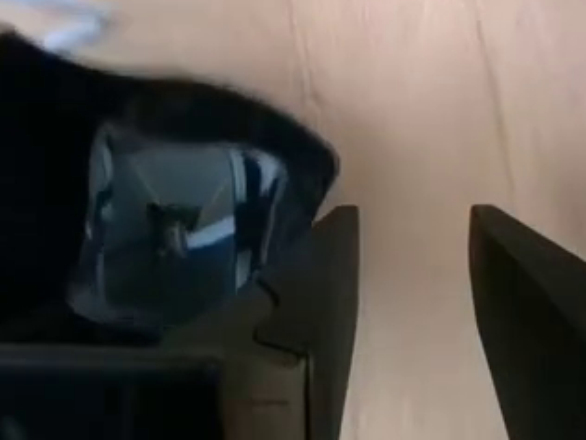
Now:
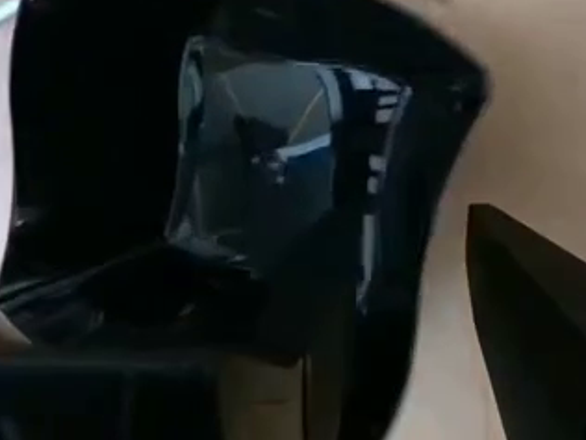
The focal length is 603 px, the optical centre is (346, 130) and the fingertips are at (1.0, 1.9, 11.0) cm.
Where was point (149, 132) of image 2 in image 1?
[61, 206]
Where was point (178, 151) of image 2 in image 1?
[87, 222]
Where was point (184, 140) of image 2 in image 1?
[92, 213]
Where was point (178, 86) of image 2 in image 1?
[89, 164]
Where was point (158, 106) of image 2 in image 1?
[69, 180]
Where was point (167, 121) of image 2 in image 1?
[77, 195]
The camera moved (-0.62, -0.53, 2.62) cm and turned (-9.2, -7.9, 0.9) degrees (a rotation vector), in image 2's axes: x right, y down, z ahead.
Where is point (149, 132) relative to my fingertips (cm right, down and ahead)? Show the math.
Same point in image 1: (61, 206)
Lens distortion: small
Corrected for the turn = (61, 206) rotated by (9.2, 7.9, -0.9) degrees = (159, 111)
Parallax in y = 111 − 132 = -21 px
Pixels from centre = 111 − 130 = -19 px
Depth = (focal length × move down − pixels from centre × move ahead) ÷ parallax = (603 × (-0.53) − (-19) × 2.62) ÷ (-21) = (-319.59 − (-49.78)) ÷ (-21) = -269.81 ÷ (-21) = 12.8 cm
Right of the camera = (x − centre x) × depth ÷ focal length = (149 − 346) × 12.8 ÷ 603 = -4.2 cm
Down from the camera = (y − centre y) × depth ÷ focal length = (132 − 130) × 12.8 ÷ 603 = 0.0 cm
Offset = (right, down, depth) − fingertips = (-4.2, 0.0, 12.8) − (1.0, 1.9, 11.0) = (-5.2, -1.9, 1.8) cm
Would the fingertips close on that exact spot? no
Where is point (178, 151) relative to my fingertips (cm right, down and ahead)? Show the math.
Same point in image 1: (87, 222)
Lens distortion: small
Corrected for the turn = (87, 222) rotated by (9.2, 7.9, -0.9) degrees = (184, 126)
Parallax in y = 126 − 151 = -25 px
Pixels from centre = 126 − 130 = -4 px
Depth = (focal length × move down − pixels from centre × move ahead) ÷ parallax = (603 × (-0.53) − (-4) × 2.62) ÷ (-25) = (-319.59 − (-10.48)) ÷ (-25) = -309.11 ÷ (-25) = 12.4 cm
Right of the camera = (x − centre x) × depth ÷ focal length = (178 − 346) × 12.4 ÷ 603 = -3.5 cm
Down from the camera = (y − centre y) × depth ÷ focal length = (151 − 130) × 12.4 ÷ 603 = 0.4 cm
Offset = (right, down, depth) − fingertips = (-3.5, 0.4, 12.4) − (1.0, 1.9, 11.0) = (-4.5, -1.5, 1.4) cm
Would the fingertips close on that exact spot? no
